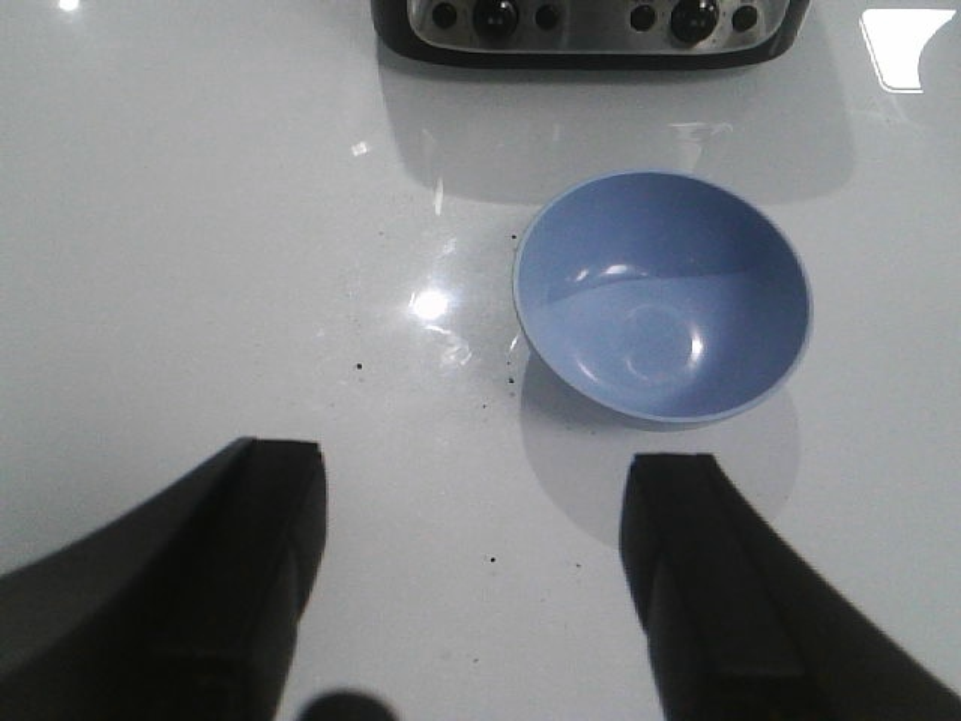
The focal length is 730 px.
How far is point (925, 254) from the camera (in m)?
0.412
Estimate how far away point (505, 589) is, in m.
0.324
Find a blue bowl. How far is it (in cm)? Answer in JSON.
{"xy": [662, 296], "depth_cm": 39.4}
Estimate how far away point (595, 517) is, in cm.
34.0
